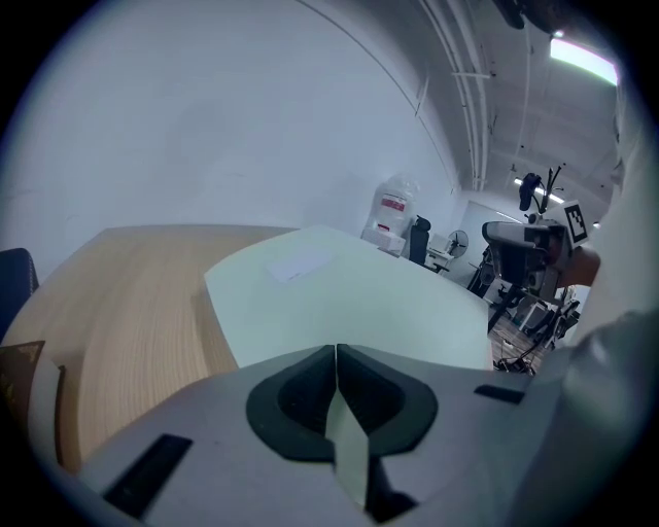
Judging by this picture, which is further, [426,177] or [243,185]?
[426,177]

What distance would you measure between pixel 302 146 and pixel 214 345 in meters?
0.91

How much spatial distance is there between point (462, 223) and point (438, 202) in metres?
2.11

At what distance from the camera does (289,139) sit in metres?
0.64

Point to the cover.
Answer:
(350,292)

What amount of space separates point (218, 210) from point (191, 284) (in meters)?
0.50

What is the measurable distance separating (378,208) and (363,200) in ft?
0.51

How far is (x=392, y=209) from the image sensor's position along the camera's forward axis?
1.16 metres

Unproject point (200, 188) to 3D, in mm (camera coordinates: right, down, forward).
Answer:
(-556, -324, 498)

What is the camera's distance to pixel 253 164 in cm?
59.7

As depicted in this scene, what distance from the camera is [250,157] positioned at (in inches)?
22.61

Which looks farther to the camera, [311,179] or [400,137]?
[400,137]

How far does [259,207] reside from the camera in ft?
2.34

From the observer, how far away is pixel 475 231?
3.28 metres

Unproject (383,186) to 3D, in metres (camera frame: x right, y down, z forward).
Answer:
(0.431, -0.660, 1.185)

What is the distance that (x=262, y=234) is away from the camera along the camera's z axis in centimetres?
63.9

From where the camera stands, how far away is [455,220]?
140.38 inches
